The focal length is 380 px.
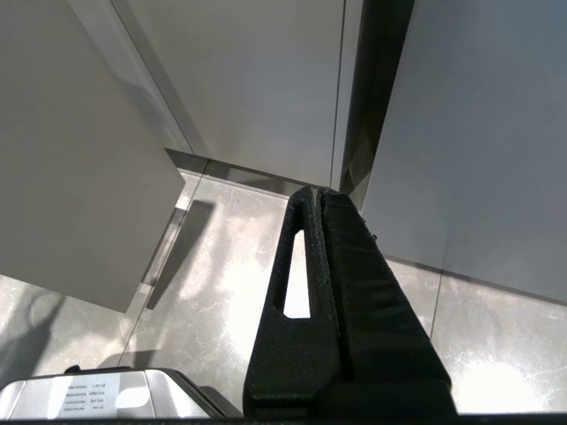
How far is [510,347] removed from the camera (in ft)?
2.418

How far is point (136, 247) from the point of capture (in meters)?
0.689

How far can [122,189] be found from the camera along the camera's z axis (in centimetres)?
60.5

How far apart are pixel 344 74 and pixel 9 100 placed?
1.223ft

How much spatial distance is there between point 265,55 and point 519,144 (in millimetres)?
314

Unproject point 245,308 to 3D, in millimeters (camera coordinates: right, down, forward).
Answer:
(-77, 198, 794)

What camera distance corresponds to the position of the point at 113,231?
0.612 metres

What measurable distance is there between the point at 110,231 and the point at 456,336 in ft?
2.218

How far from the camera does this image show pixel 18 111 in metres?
0.406

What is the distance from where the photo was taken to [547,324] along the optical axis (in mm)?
743

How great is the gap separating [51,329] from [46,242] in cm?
42.5

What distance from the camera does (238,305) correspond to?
79.8 cm

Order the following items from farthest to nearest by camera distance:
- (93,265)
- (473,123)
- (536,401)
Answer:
(536,401) > (93,265) > (473,123)

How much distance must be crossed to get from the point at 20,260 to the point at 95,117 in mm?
203

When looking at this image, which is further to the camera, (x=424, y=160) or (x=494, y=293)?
(x=494, y=293)

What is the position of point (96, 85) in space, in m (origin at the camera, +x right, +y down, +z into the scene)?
(-0.244, -0.166, 0.500)

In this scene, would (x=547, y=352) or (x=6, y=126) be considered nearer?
(x=6, y=126)

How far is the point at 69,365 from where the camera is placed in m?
0.781

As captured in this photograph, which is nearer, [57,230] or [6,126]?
[6,126]

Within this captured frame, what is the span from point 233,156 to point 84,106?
1.081ft

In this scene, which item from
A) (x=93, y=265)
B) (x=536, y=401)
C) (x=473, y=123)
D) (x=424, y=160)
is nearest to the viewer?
(x=473, y=123)

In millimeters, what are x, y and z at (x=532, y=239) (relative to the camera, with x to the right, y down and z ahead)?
(347, 38, 524)

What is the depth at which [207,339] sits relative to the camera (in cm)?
77.7
